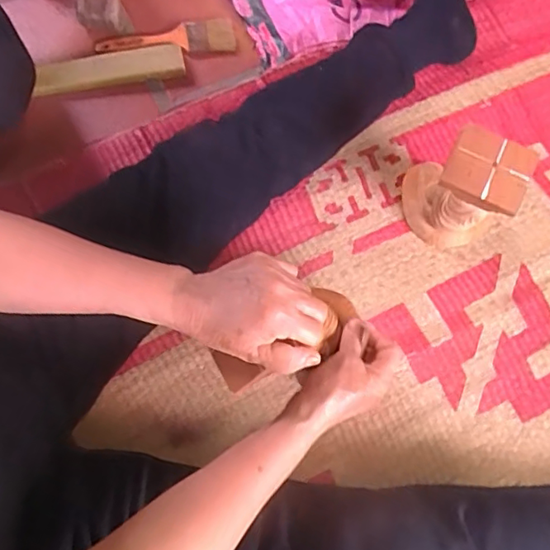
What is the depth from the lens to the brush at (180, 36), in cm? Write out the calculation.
Opposite edges: (96, 43), (236, 42)
Physical size across the view ≈ 18.6 cm
Size in the image = √((236 − 96)² + (43 − 42)²) = 140 px
Focal length ≈ 550 px
Depth = focal length × physical size / size in the image = 550 × 18.6 / 140 = 73.1 cm
